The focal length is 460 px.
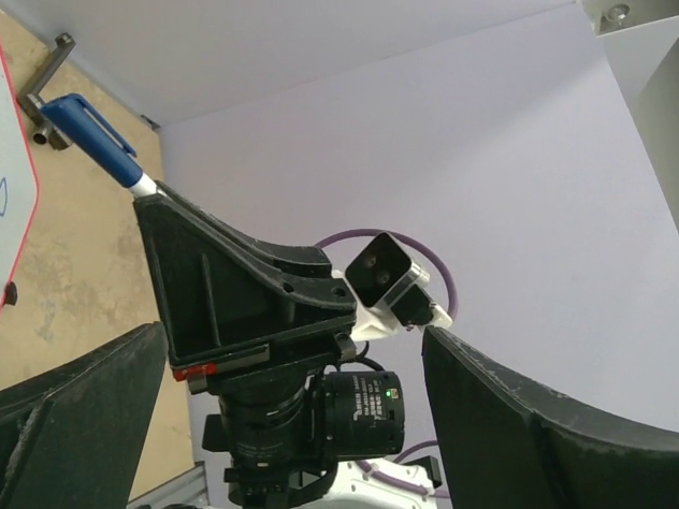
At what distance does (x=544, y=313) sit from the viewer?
0.810 metres

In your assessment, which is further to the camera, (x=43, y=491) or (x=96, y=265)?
(x=96, y=265)

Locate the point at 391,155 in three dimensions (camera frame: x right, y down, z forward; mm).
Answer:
(102, -197, 925)

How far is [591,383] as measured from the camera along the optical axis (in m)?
0.773

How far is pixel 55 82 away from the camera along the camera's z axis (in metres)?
0.698

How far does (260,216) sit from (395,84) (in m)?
0.388

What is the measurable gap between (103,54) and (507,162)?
2.477 ft

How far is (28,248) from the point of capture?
0.575 meters

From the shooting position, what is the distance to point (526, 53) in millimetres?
913

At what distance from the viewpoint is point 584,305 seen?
79.9 cm

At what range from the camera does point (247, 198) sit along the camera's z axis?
0.967m

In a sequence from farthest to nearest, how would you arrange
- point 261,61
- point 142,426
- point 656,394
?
point 261,61 → point 656,394 → point 142,426

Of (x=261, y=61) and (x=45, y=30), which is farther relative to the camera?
(x=261, y=61)

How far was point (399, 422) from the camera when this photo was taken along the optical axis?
0.975 ft

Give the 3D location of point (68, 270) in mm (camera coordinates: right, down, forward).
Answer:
(-391, 22, 641)

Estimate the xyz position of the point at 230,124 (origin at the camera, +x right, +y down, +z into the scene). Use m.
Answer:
(-0.242, -0.288, 1.011)

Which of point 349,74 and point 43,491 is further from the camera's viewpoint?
point 349,74

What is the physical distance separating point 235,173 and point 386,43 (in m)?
0.404

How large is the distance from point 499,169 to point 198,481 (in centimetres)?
81.6

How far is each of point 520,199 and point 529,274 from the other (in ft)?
0.457

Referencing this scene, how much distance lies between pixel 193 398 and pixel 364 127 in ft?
2.109

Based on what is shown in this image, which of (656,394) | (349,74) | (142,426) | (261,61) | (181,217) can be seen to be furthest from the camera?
(349,74)

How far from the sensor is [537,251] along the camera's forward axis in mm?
834
